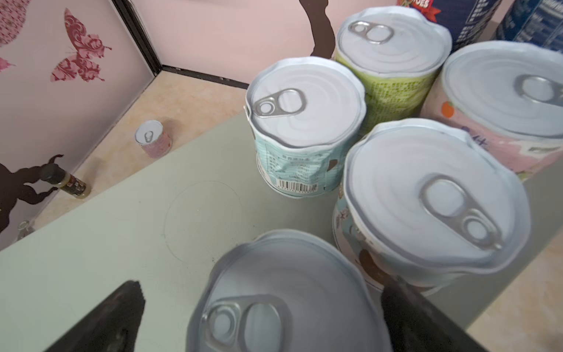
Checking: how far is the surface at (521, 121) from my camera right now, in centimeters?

About 13.9 cm.

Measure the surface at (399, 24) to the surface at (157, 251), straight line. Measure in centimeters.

About 23.5 cm, straight-line.

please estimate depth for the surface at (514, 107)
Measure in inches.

Looks like 5.6 in.

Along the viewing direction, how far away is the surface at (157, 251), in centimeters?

It's about 17.8 cm away.

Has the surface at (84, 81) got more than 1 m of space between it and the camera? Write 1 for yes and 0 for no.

0

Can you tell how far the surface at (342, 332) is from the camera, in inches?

The surface at (342, 332) sits about 3.8 in away.

